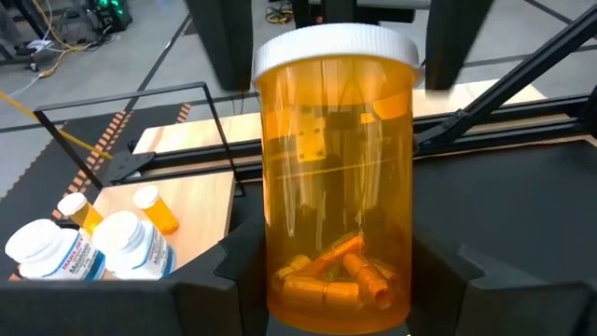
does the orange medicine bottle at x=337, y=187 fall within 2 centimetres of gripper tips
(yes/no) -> no
